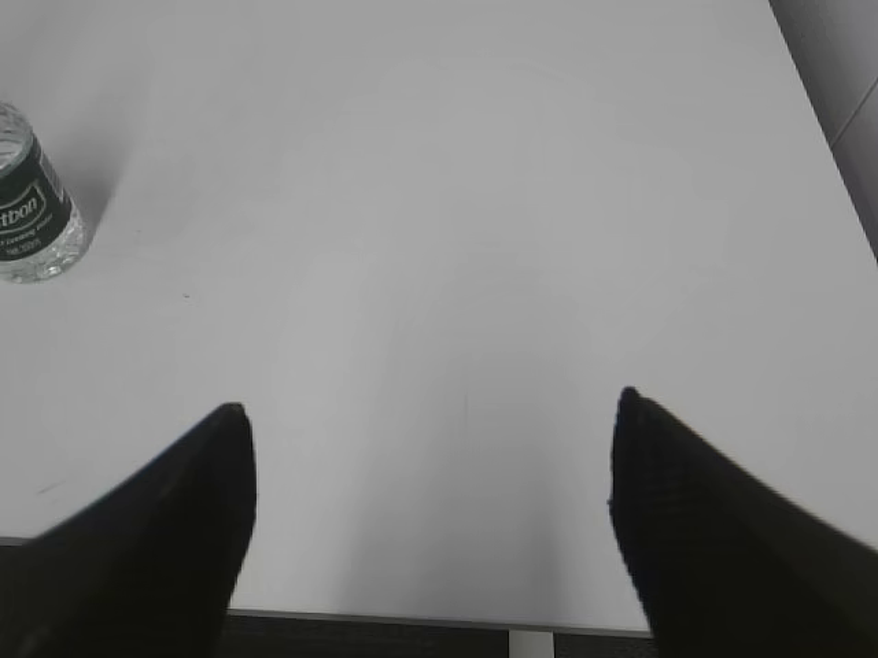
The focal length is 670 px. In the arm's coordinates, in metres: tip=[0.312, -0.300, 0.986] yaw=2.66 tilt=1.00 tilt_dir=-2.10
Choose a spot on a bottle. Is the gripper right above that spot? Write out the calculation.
Bottle: at (44, 232)
Going straight down, the gripper lands at: (395, 623)
Offset right in the picture ≈ -0.191 m
Offset up in the picture ≈ 0.188 m
Picture right, in the arm's axes = (cos(yaw), sin(yaw)) = (cos(2.66), sin(2.66)) = (-0.886, 0.463)
Picture up, in the arm's axes = (-sin(yaw), cos(yaw)) = (-0.463, -0.886)
Move = offset right * picture right + offset up * picture up = -0.191 * (-0.886, 0.463) + 0.188 * (-0.463, -0.886) = (0.082, -0.255) m
Goal = tip + move = (0.312, -0.300) + (0.082, -0.255) = (0.394, -0.555) m
Length of the move = sqrt(0.082^2 + (-0.255)^2) = 0.268 m
Lined up (within 0.02 m)? 0.268 >= 0.02, so no
